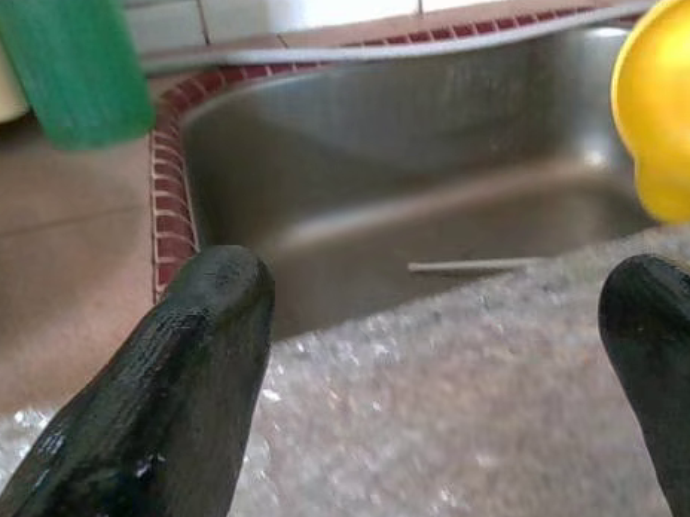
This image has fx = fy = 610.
1. Out of point [680, 46] and point [400, 228], which one is the farther away?
point [400, 228]
2. Say the depth of point [223, 40]. I need it in m.
0.487 metres
3. Which one is more distant from the lens: point [311, 277] or point [663, 45]?
point [311, 277]
4. Estimate how far point [550, 97] lies from point [223, 40] in the physical scene. I need it in m.
0.275 metres
5. Please report the distance between the lens and point [397, 140]. I need it in m.
0.478 metres
